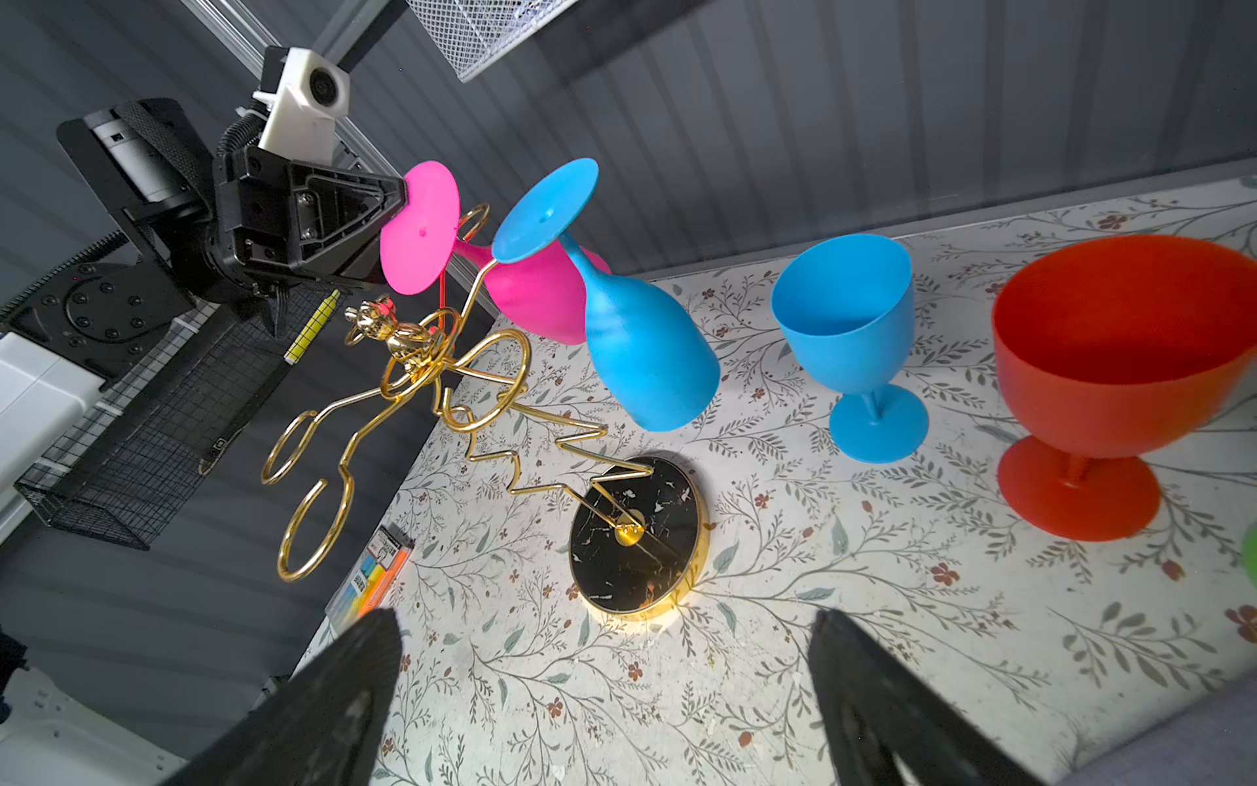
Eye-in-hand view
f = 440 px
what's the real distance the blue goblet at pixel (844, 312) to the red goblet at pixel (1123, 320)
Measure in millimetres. Approx. 140 millimetres
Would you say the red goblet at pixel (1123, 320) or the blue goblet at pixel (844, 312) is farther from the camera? The blue goblet
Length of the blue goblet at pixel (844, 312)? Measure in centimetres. Approx. 18.3 centimetres
